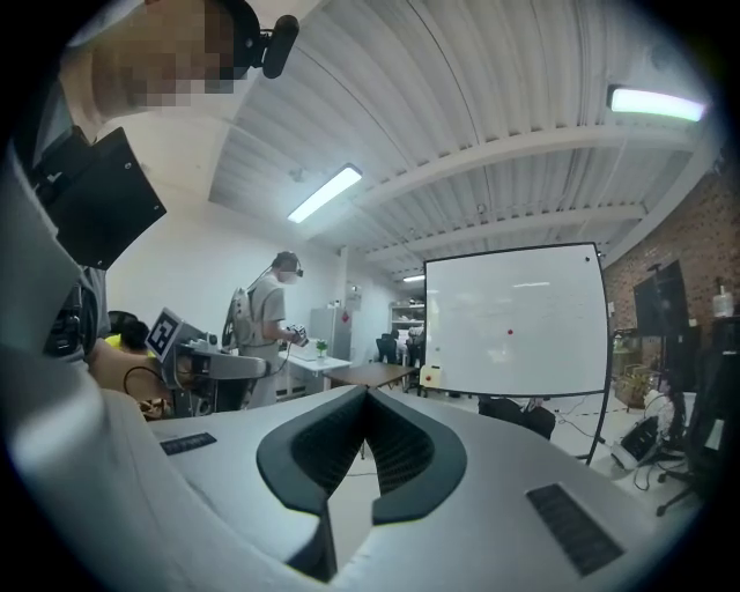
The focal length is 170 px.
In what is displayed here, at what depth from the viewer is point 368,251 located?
4506 mm

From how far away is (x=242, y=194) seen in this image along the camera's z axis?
91.18 inches

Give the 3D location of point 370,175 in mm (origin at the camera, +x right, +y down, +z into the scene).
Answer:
(58, -1576, 2072)

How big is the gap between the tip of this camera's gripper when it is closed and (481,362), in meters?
1.227

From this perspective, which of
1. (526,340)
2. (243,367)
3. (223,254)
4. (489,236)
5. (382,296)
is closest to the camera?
(243,367)

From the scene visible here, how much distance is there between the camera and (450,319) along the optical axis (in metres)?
1.162

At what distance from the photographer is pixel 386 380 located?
1.647 meters

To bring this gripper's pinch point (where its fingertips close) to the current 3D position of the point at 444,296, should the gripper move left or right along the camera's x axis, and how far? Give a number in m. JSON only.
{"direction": "right", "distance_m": 0.581}

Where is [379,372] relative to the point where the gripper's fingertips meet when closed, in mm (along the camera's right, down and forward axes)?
(169, 893, 1869)

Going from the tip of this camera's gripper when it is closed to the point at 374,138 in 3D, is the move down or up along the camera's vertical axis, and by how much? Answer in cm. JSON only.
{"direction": "up", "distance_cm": 173.9}

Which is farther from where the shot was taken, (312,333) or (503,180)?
(312,333)

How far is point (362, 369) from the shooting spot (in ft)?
7.034

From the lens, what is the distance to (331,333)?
2955mm

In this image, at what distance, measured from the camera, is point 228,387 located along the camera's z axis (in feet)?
0.665

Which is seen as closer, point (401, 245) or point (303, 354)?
point (303, 354)

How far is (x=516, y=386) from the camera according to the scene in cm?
81.8

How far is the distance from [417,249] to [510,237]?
6.726 feet

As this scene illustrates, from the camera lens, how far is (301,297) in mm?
3261

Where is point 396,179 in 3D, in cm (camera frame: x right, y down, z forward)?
(38.7, -148.0, 202.8)

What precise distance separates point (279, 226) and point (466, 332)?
11.472 ft

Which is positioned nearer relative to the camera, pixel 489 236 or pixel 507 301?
pixel 507 301

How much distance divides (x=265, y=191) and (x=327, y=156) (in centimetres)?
123.7

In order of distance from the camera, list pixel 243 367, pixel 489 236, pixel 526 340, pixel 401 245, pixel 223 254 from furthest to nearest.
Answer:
pixel 401 245 → pixel 489 236 → pixel 223 254 → pixel 526 340 → pixel 243 367

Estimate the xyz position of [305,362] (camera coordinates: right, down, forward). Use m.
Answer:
(-0.803, 0.919, 2.177)

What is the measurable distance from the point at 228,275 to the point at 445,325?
3004 mm

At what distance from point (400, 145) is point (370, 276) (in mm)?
3458

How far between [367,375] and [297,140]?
2.791 m
